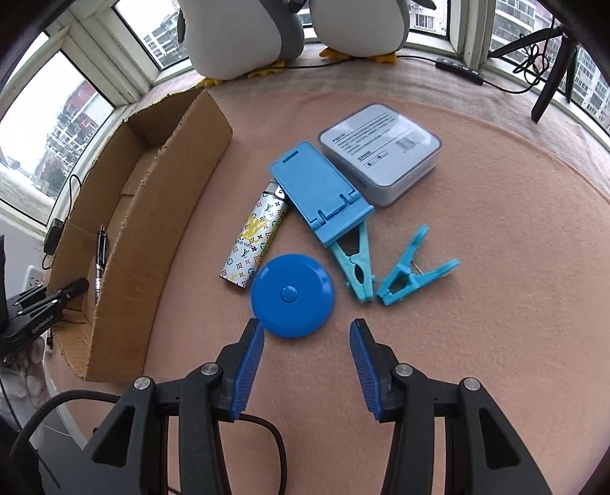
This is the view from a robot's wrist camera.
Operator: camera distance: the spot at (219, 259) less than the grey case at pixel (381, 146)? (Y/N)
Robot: N
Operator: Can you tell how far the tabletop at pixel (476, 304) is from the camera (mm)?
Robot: roughly 120 millimetres
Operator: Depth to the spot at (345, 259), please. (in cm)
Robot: roughly 13.5 centimetres
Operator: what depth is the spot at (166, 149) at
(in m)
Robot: roughly 0.130 metres
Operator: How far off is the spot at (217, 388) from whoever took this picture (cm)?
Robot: roughly 7.0 centimetres
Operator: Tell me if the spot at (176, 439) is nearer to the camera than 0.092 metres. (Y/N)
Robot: N
